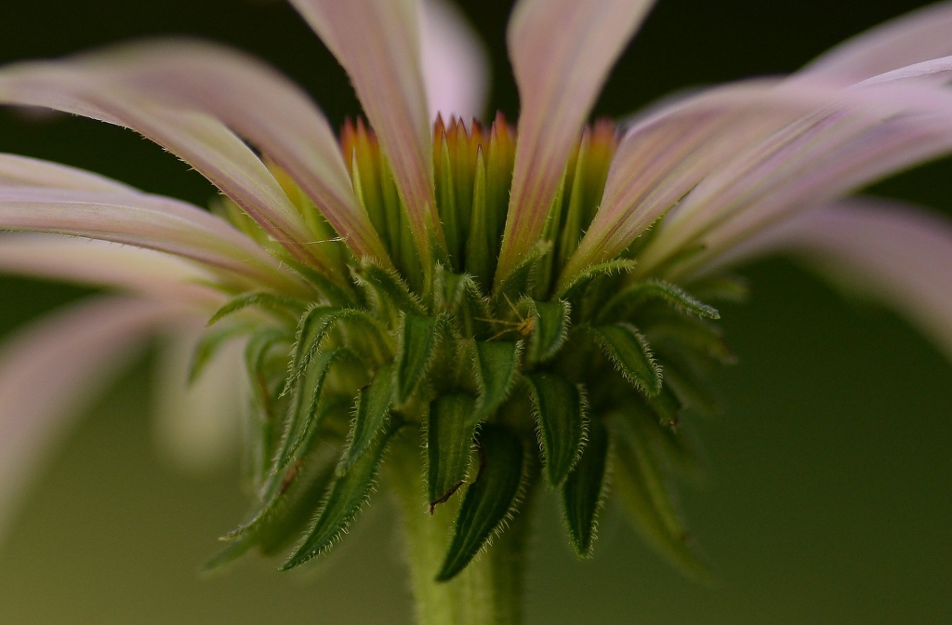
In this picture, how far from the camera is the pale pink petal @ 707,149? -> ~8.6 cm.
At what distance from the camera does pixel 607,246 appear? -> ~9.0 cm.
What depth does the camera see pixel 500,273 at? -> ~8.9 cm.
